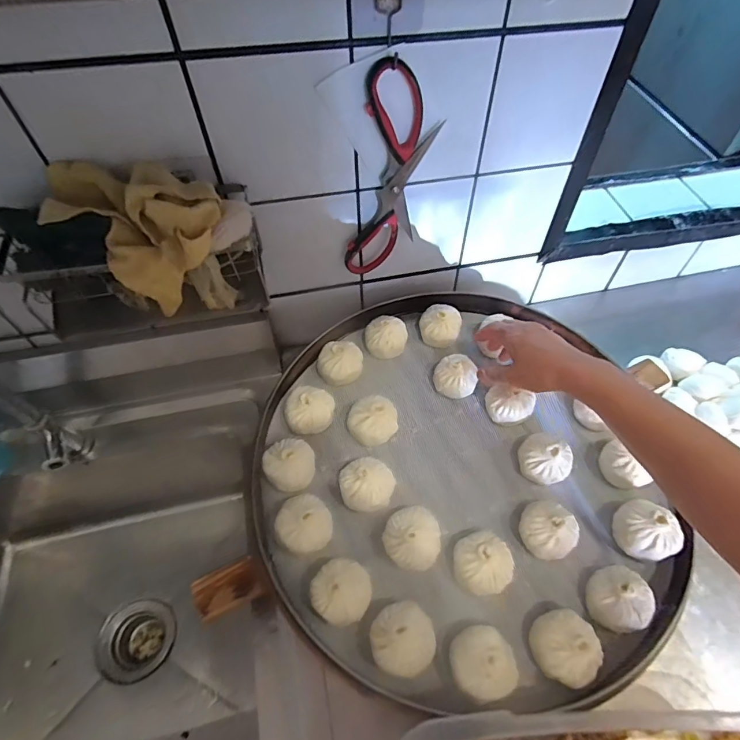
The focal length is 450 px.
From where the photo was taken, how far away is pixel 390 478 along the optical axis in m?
0.51

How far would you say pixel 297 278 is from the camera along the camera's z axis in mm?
638

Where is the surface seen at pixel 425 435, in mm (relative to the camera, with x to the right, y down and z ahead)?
(73, 85, 576)

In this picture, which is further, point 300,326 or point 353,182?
point 300,326

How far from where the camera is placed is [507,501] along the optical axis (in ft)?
1.72

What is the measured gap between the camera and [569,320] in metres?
0.81

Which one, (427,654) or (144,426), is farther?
(144,426)

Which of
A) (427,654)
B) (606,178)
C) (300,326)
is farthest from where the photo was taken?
(606,178)

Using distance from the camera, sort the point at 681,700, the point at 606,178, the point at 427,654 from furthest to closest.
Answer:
the point at 606,178 > the point at 681,700 > the point at 427,654

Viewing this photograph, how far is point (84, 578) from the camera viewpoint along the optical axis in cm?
77.3

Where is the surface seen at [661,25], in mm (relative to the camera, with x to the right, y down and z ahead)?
(680, -804, 1008)

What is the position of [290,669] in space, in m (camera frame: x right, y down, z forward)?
(-0.088, 0.336, 0.511)

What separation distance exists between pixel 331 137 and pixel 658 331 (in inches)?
25.18

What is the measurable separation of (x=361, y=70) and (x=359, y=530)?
1.559 feet

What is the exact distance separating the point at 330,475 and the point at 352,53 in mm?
441

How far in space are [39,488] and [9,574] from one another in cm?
13.9

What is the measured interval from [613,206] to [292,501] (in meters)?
0.69

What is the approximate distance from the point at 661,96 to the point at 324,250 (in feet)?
3.43

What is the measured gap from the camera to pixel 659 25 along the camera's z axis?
101.0 cm

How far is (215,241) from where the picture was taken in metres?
0.43

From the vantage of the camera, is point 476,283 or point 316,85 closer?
point 316,85

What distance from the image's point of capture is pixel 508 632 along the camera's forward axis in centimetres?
45.4

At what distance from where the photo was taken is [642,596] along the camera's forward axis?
42.1 cm
